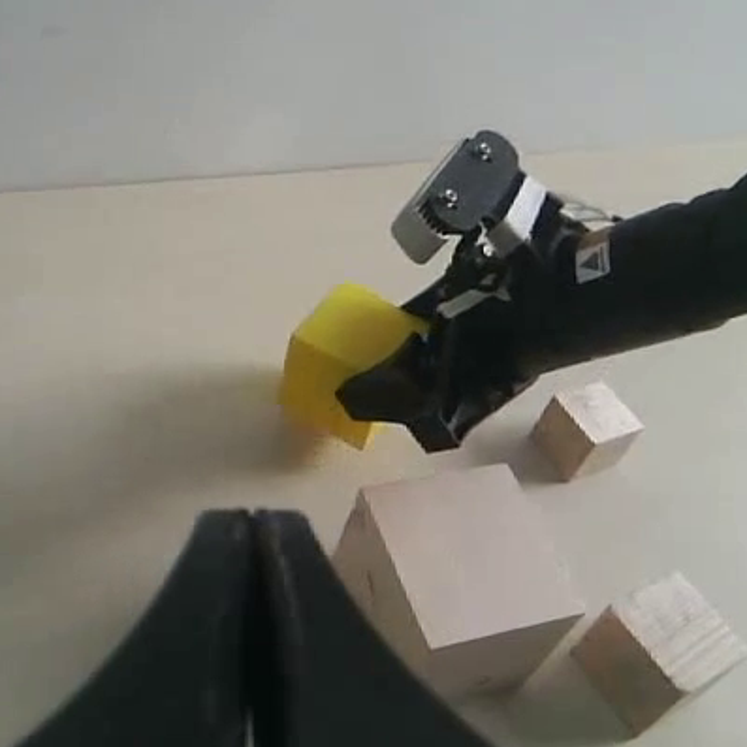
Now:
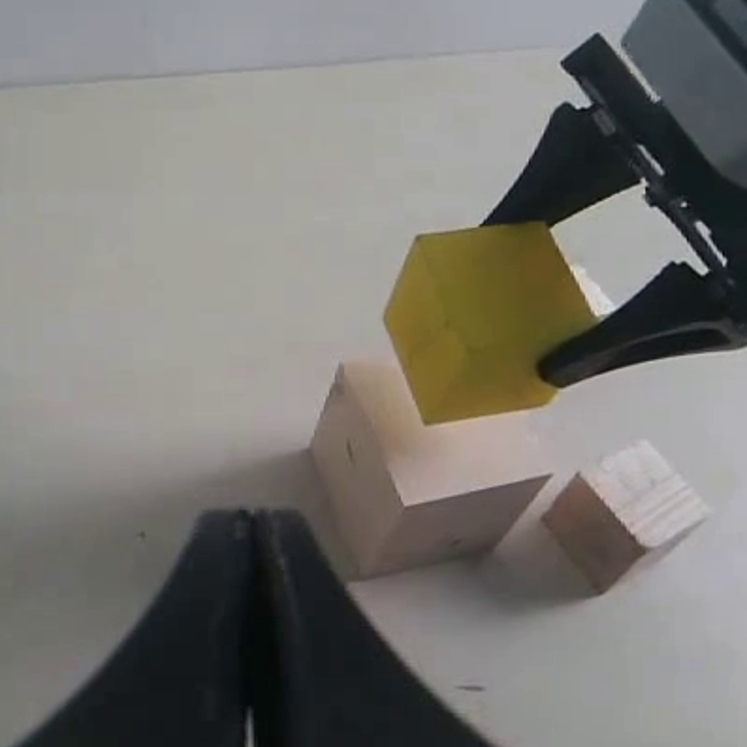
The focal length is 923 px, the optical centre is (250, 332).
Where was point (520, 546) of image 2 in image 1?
[550, 681]
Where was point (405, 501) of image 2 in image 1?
[431, 642]
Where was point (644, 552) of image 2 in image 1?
[681, 695]
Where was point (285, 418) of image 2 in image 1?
hidden
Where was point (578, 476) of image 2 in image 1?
[609, 611]
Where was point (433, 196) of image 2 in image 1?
hidden
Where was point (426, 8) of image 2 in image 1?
[443, 120]
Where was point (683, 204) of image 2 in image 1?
moved
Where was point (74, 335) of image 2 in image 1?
[89, 449]
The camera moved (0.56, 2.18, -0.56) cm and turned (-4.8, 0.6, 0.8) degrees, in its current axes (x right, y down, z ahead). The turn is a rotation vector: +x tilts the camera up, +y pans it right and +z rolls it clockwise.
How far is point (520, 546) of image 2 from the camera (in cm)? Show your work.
Same point in image 1: (550, 681)
Lens distortion: small
With the camera's turn undone = (550, 681) rotated by (4.8, -0.6, -0.8) degrees = (536, 590)
Shift in y = 590 - 546 = 44 px
Pixels from centre = 590 - 332 = 258 px
Depth = (focal length * move down - pixels from centre * move ahead) / shift = (923 * 2.18 - 258 * (-0.56)) / 44 = (2012.14 - (-144.48)) / 44 = 2156.62 / 44 = 49.0 cm
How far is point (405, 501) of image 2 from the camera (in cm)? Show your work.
Same point in image 1: (431, 642)
Lens distortion: small
With the camera's turn undone = (431, 642) rotated by (4.8, -0.6, -0.8) degrees = (420, 555)
Shift in y = 555 - 501 = 54 px
Pixels from centre = 555 - 332 = 223 px
Depth = (focal length * move down - pixels from centre * move ahead) / shift = (923 * 2.18 - 223 * (-0.56)) / 54 = (2012.14 - (-124.88)) / 54 = 2137.02 / 54 = 39.6 cm
